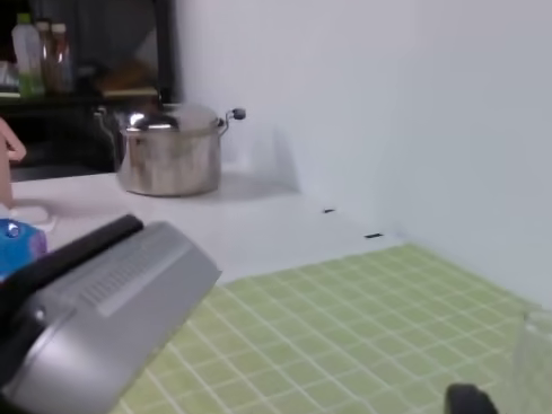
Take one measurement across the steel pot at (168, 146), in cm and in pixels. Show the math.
Physical span ≈ 18.4 cm
Edge pixels: (181, 103), (181, 195)
Span in pixels = 195 - 103 = 92 px
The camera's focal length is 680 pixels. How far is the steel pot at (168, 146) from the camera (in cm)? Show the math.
Distance = focal length × physical span / span in pixels = 680 × 18.4 / 92 = 136.0 cm
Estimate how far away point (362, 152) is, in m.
1.182
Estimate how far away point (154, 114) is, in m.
1.284
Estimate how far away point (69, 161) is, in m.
1.938
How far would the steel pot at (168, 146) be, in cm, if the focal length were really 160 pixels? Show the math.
Distance = focal length × physical span / span in pixels = 160 × 18.4 / 92 = 32.0 cm
